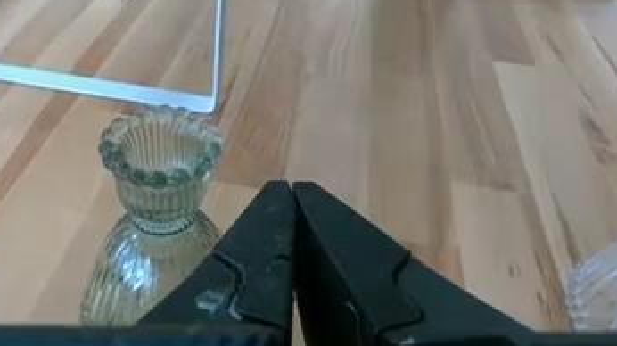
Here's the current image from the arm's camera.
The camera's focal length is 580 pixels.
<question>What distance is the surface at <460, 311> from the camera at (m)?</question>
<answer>It's 0.065 meters away.</answer>
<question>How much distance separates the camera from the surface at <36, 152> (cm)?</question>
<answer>Estimated at 30.2 centimeters.</answer>
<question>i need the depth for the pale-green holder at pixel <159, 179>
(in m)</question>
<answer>Around 0.175 meters.</answer>
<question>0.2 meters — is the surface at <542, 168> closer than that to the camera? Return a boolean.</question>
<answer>False</answer>
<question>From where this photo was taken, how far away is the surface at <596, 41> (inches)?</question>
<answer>Roughly 19.1 inches.</answer>
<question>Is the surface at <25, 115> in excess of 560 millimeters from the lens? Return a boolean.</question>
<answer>False</answer>
